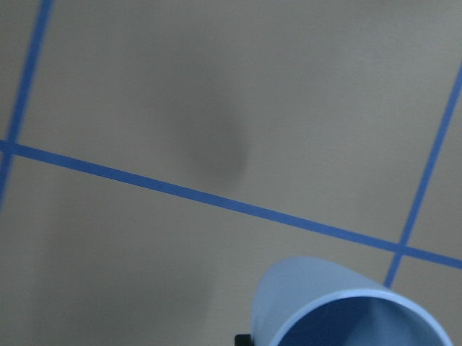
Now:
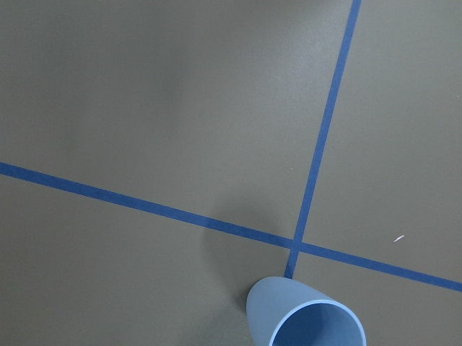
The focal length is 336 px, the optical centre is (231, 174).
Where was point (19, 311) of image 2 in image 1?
[153, 305]
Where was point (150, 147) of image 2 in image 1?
[268, 157]
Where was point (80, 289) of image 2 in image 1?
[205, 287]
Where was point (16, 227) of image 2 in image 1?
[150, 233]
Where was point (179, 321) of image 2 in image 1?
hidden
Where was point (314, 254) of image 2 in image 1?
[419, 258]
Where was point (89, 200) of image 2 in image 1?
[212, 208]
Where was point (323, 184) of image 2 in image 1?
[434, 190]
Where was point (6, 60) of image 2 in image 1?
[134, 75]
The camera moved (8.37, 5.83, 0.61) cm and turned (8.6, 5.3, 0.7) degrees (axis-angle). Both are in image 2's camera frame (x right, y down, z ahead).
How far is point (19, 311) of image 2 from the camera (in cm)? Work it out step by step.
Same point in image 1: (153, 305)
Lens distortion: small
Corrected for the turn = (153, 305) rotated by (-8.6, -5.3, -0.7) degrees = (114, 373)
Disparity in x = 114 - 19 = 95 px
Pixels from centre = 114 - 231 = -117 px
Depth = (focal length * move right - pixels from centre * move ahead) / disparity = (336 * 8.37 - (-117) * 0.61) / 95 = (2812.32 - (-71.37)) / 95 = 2883.69 / 95 = 30.4 cm
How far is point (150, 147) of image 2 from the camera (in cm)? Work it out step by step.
Same point in image 1: (268, 157)
Lens distortion: small
Corrected for the turn = (268, 157) rotated by (-8.6, -5.3, -0.7) degrees = (237, 207)
Disparity in x = 237 - 150 = 87 px
Pixels from centre = 237 - 231 = 6 px
Depth = (focal length * move right - pixels from centre * move ahead) / disparity = (336 * 8.37 - 6 * 0.61) / 87 = (2812.32 - 3.66) / 87 = 2808.66 / 87 = 32.3 cm
